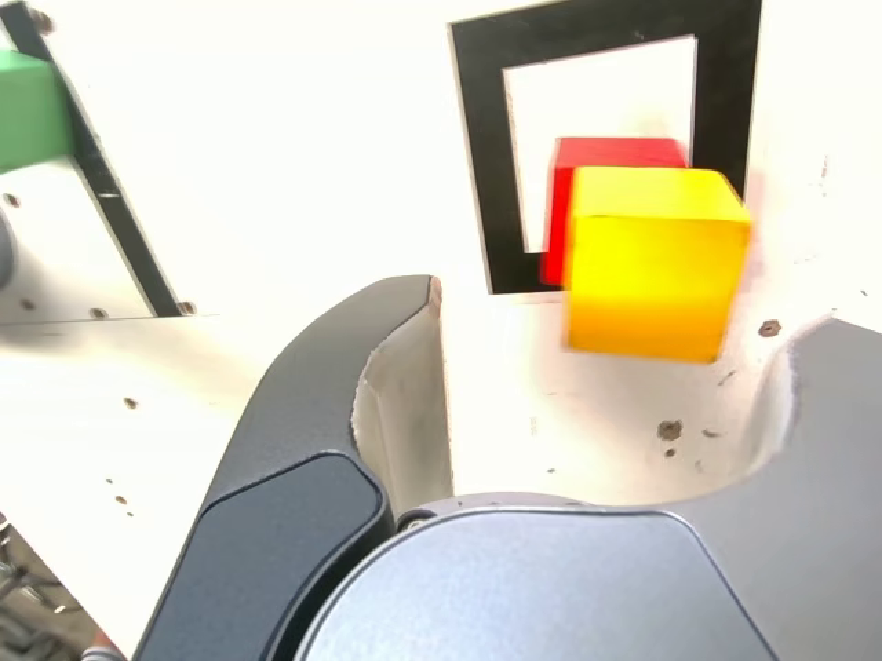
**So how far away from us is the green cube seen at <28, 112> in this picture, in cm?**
Depth: 22.5 cm.

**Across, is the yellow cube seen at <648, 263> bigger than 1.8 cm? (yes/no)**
yes

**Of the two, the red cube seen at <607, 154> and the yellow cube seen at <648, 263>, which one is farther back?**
I'd go with the red cube.

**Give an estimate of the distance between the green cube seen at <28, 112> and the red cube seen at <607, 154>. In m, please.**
roughly 0.236 m

